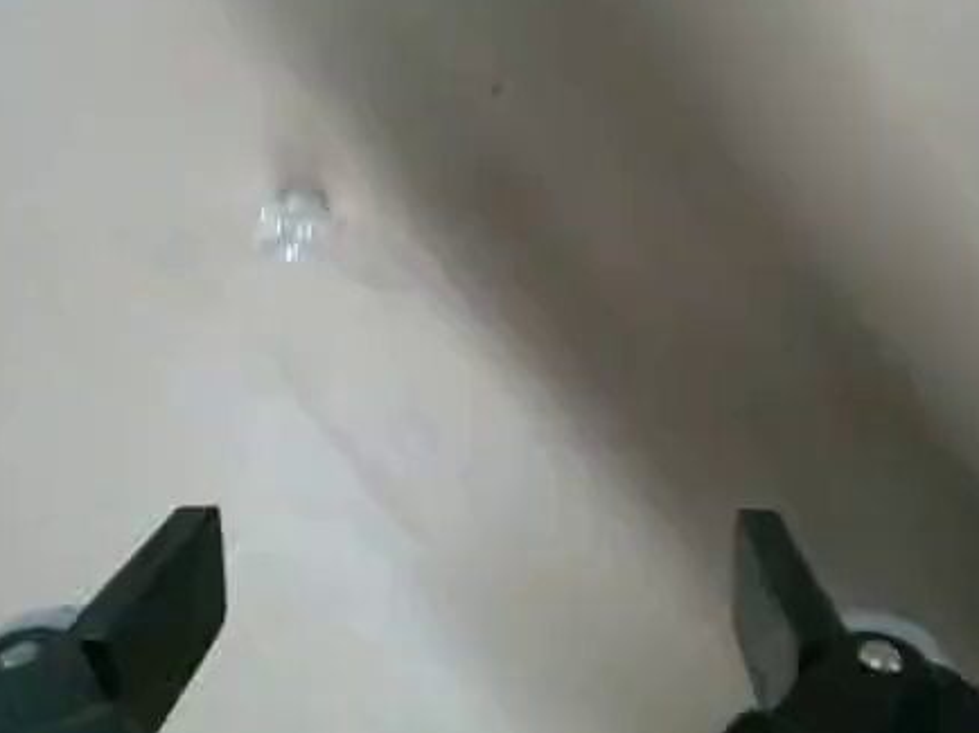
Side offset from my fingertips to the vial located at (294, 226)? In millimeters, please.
Left 123 mm
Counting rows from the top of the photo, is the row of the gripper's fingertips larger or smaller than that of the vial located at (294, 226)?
Larger
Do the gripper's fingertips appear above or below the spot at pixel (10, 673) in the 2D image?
Above
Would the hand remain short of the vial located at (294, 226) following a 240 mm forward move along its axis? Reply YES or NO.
YES
